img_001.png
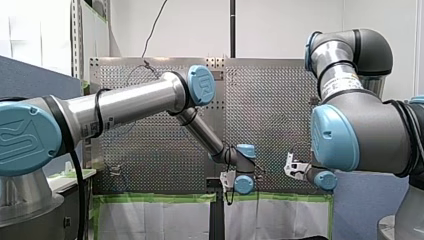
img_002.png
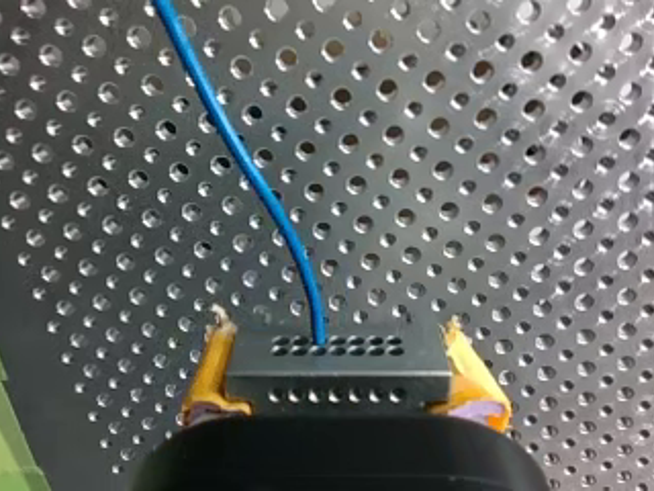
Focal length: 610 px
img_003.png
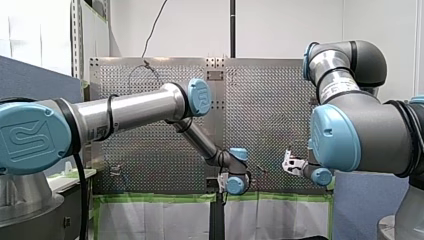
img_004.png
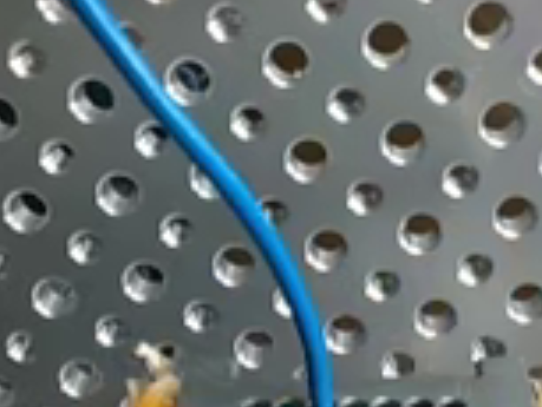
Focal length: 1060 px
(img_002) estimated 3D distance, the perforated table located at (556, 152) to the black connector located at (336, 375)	204 mm.
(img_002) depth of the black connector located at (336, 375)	111 mm.
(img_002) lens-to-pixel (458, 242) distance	296 mm.
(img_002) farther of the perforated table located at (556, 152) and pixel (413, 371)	The perforated table located at (556, 152).
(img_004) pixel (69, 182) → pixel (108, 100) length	19 mm.
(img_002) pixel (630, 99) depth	266 mm.
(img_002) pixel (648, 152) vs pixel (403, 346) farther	Pixel (648, 152).
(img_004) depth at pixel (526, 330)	228 mm.
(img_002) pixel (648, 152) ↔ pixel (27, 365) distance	332 mm.
